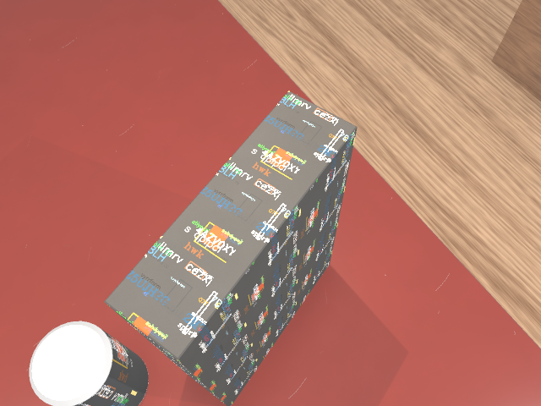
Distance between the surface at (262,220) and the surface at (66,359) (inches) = 8 inches
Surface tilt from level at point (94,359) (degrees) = 0°
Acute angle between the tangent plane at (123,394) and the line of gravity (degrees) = 0°
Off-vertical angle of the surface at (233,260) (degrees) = 90°
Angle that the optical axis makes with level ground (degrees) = 62°
